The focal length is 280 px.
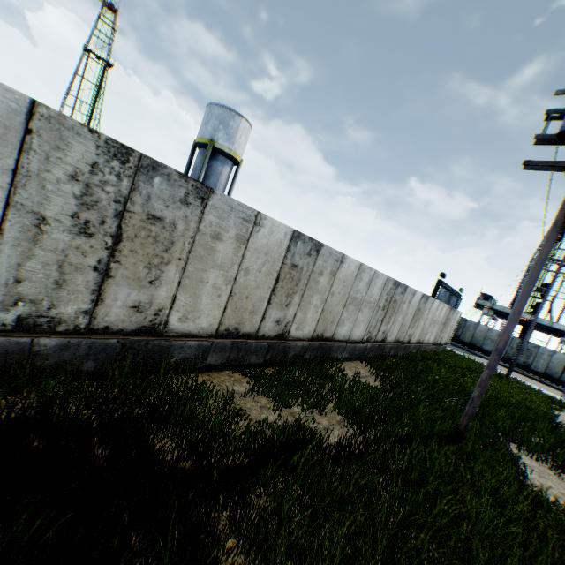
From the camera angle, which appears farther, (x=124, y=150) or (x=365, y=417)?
(x=365, y=417)

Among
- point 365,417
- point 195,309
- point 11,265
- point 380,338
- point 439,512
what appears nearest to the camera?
point 11,265

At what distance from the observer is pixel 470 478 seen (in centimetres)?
543

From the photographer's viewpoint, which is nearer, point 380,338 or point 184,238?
point 184,238

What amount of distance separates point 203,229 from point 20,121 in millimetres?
2686

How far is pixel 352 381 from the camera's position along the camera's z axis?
8.61m

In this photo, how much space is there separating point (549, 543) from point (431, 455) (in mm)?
1803

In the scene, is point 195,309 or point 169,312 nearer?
point 169,312

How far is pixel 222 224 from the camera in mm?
5520

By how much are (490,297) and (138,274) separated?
172 ft

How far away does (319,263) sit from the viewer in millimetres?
8039

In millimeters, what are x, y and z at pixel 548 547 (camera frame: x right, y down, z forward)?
(3942, 3929, 4184)

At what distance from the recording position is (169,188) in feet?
15.2

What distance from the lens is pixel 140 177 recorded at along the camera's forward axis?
14.1ft

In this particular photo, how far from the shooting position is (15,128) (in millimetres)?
3279

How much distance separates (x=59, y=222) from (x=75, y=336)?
1757mm

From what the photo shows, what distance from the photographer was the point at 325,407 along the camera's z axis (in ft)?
21.5

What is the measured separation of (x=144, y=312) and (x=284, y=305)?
3593 millimetres

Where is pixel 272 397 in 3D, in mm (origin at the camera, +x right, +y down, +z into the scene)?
(-225, 2550, 6254)

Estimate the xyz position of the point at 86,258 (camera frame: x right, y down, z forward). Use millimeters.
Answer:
(-2885, -358, 4168)

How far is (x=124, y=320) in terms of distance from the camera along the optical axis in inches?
190

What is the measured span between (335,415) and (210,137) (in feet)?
76.5

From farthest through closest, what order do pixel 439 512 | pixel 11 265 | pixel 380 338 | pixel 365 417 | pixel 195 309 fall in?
pixel 380 338
pixel 365 417
pixel 195 309
pixel 439 512
pixel 11 265
